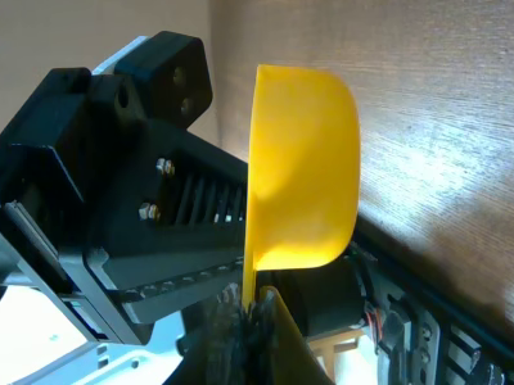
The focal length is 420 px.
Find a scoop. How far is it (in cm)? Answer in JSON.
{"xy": [305, 145], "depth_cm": 10.5}
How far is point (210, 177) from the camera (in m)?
0.157
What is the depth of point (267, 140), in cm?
10.3
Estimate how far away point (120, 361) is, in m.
0.285
